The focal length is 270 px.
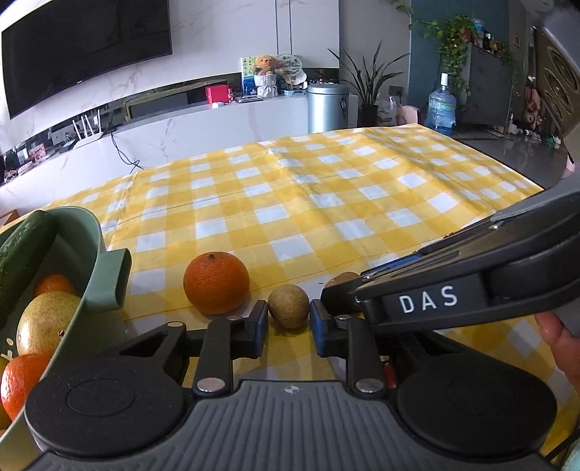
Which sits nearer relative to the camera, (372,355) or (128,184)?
(372,355)

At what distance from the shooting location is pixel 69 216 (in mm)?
147

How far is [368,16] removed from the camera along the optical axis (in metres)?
1.530

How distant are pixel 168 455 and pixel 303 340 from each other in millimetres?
131

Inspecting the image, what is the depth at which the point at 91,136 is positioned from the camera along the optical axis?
124.7cm

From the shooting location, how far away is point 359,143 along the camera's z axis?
43.2 centimetres

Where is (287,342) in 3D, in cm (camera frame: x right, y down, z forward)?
(-0.2, 6.2, 16.1)

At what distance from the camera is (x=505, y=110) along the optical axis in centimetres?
226.0

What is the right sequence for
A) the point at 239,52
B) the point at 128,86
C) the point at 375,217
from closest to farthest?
1. the point at 375,217
2. the point at 128,86
3. the point at 239,52

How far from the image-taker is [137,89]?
131.5 centimetres

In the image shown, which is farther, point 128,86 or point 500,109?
point 500,109

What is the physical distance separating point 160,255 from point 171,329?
0.159 m

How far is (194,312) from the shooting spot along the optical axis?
17.7 centimetres

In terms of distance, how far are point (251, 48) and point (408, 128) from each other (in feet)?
4.727

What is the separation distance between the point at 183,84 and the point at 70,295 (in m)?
1.797

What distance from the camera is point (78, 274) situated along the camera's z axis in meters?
0.163

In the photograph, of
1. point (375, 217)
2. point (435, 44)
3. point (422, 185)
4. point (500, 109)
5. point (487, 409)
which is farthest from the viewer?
point (500, 109)

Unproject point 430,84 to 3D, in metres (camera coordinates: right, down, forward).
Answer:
(1.365, -1.536, 2.057)

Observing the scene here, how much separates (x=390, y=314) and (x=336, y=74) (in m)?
2.157

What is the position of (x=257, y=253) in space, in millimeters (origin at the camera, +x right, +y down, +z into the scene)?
(-29, 9, 229)

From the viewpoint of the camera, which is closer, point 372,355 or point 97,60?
point 372,355

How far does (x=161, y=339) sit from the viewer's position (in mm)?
87

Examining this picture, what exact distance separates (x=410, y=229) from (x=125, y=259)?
0.790 ft
